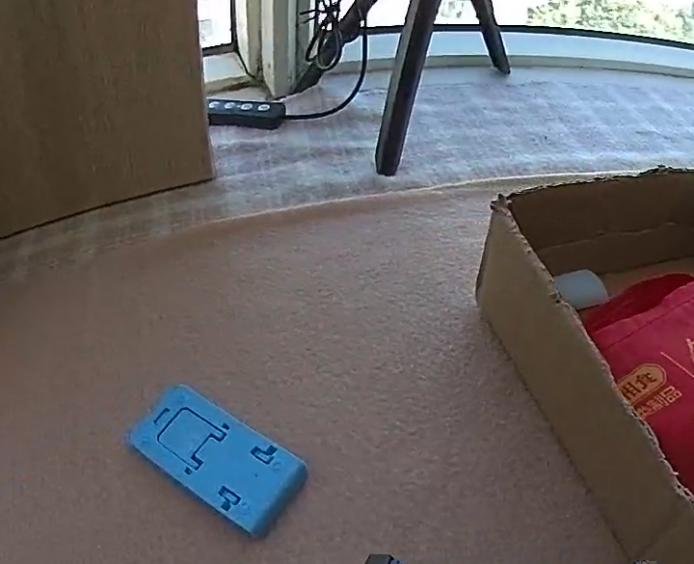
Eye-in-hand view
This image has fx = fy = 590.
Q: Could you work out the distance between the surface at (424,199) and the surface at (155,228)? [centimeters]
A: The surface at (424,199) and the surface at (155,228) are 16.3 centimetres apart.
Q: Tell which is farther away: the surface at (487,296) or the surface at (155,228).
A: Seen from the camera, of the surface at (487,296) and the surface at (155,228) the further one is the surface at (155,228).
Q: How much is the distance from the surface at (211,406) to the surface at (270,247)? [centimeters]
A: A straight line from the surface at (211,406) to the surface at (270,247) would be 10.5 centimetres long.
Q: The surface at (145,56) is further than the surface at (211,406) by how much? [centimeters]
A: Subtracting the depth of the surface at (211,406) from that of the surface at (145,56) gives 7.4 centimetres.
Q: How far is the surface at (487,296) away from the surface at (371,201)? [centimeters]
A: A string stretched from the surface at (487,296) to the surface at (371,201) would measure 10.7 centimetres.
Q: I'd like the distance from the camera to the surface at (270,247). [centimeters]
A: In camera coordinates, the surface at (270,247) has a depth of 32.7 centimetres.
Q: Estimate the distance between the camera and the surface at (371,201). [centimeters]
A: The surface at (371,201) appears at a camera distance of 35.1 centimetres.
